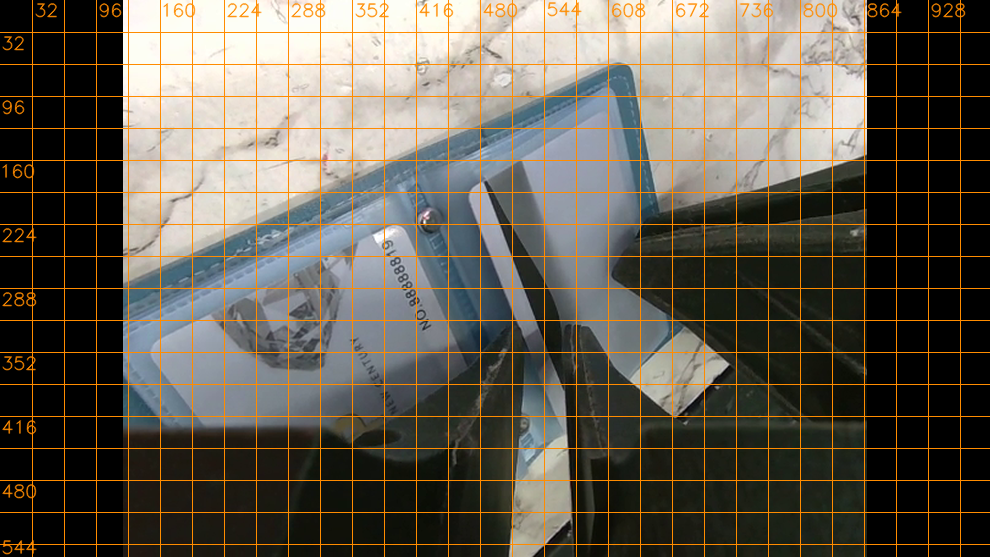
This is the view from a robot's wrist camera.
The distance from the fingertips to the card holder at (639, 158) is 0.070 metres.
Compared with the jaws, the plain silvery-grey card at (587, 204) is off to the right.
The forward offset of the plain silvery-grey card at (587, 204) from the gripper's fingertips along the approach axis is 0.039 metres.
